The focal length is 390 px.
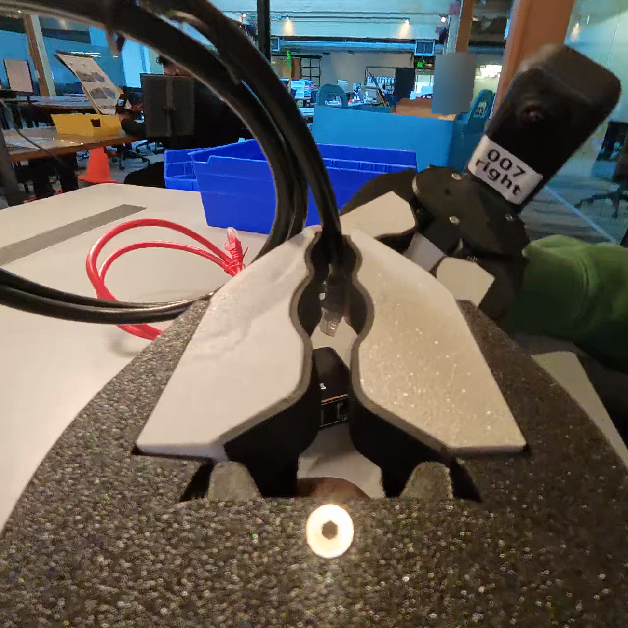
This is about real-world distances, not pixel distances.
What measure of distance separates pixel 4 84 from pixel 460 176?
19.564ft

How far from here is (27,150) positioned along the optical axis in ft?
5.708

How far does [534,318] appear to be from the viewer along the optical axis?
0.974 feet

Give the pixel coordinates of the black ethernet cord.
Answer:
(220, 44)

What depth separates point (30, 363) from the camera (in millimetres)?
296

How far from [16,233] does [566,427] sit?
2.092 feet

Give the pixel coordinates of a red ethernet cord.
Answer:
(150, 254)

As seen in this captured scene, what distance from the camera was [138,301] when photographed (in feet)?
1.222

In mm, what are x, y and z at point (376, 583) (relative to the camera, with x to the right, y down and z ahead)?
(8, 30, 49)

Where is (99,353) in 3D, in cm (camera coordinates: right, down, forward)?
(-15.9, 2.5, 30.7)

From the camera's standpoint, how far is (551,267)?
276 mm

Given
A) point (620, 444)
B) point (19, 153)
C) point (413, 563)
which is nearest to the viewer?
point (413, 563)

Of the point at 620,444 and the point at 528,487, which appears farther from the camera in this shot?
the point at 620,444

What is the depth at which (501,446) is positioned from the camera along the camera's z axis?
0.065 metres

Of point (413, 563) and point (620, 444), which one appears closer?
point (413, 563)

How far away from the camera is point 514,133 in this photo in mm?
184

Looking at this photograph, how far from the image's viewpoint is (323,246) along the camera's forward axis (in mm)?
120

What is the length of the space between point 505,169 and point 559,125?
0.042m

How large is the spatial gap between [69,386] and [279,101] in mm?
264
